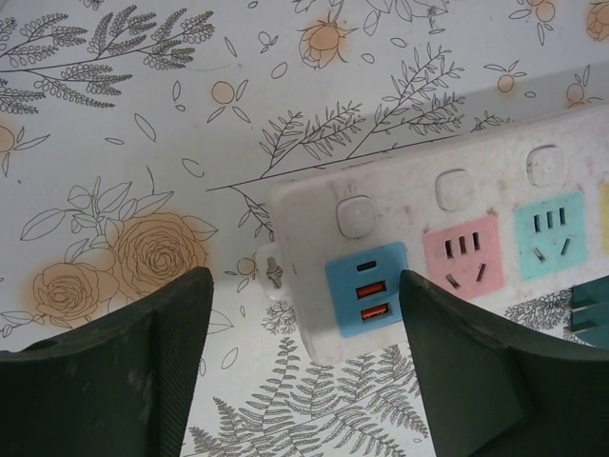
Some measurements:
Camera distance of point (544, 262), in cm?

16.3 cm

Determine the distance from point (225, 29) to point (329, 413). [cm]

18.9 cm

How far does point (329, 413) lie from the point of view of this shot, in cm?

19.4 cm

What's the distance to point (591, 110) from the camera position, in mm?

154 mm

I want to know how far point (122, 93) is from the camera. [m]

0.150 m

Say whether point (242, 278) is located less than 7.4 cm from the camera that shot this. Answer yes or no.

No

